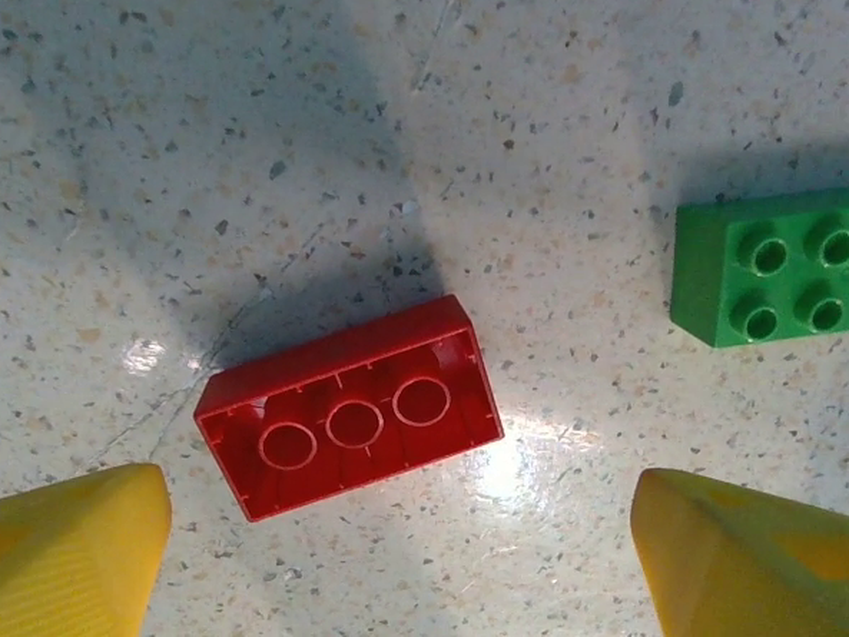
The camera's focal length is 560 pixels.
Suppose the green brick at pixel 763,284 leans over sideways onto the red brick at pixel 347,425. Which side of the green brick at pixel 763,284 should be propped, right or left, camera's view?
=> left
To place a cup beside the green brick at pixel 763,284 on the side away from the red brick at pixel 347,425, should it go right or left of the green brick at pixel 763,284 in the image?
=> right
